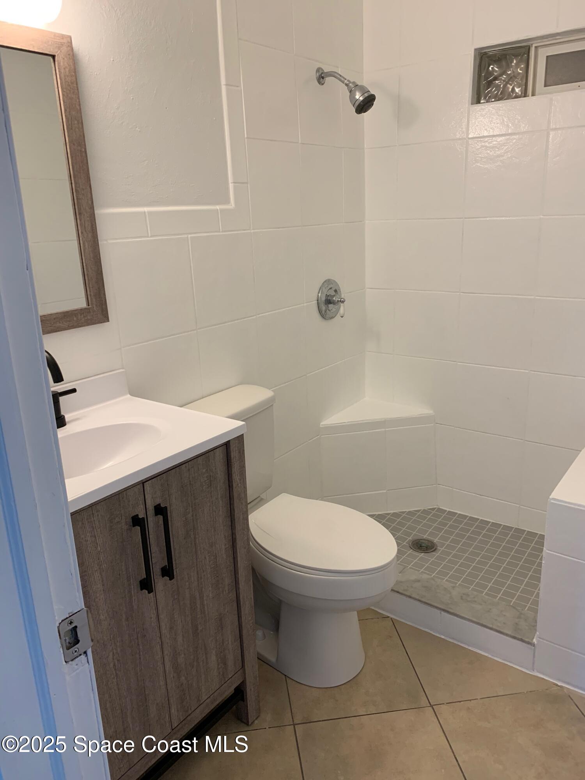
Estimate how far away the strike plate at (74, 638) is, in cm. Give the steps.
Edges: (84, 607), (67, 663)
True span ≈ 7.0 cm
Span in the image = √((84 − 67)² + (663 − 607)²) = 59 px
Focal length ≈ 590 px
Distance = focal length × true span ÷ span in the image = 590 × 7.0 ÷ 59 = 70.0 cm
